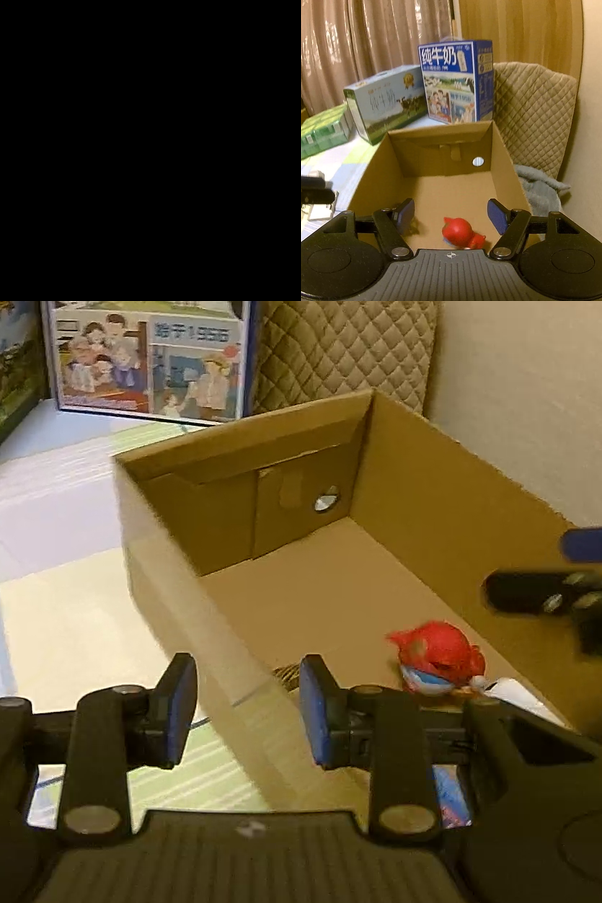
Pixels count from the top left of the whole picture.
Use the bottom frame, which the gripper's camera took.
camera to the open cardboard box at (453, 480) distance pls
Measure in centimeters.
Close to 36.4 cm.
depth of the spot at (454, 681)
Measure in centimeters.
Roughly 31.3 cm from the viewpoint.
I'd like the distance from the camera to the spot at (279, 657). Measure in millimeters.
369 mm or so.
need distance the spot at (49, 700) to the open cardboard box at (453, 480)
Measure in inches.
Estimated: 12.3 in.
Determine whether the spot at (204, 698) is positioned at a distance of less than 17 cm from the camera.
no
